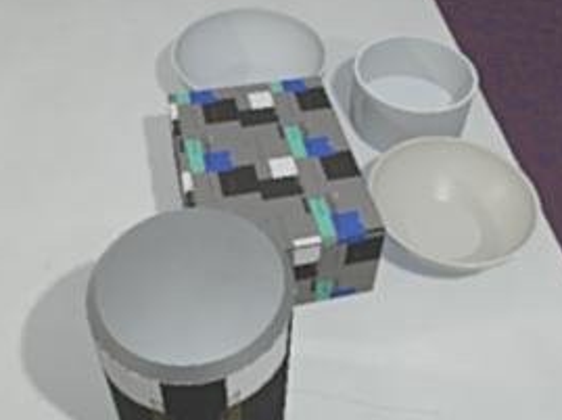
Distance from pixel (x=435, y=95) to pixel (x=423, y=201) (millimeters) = 98
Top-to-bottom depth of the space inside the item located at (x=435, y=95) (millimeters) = 34
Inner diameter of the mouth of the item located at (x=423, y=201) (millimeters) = 92
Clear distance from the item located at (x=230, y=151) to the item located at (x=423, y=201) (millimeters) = 6
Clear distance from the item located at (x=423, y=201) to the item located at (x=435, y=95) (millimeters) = 11
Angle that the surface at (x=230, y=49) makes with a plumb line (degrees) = 45
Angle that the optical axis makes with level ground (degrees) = 50
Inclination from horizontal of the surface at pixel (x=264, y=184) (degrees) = 0
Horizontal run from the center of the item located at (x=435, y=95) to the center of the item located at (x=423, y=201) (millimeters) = 99
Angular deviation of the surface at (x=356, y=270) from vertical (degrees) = 0
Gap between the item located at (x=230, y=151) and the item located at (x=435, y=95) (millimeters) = 28
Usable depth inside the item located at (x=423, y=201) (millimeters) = 29
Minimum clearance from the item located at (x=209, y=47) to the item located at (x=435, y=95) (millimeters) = 18
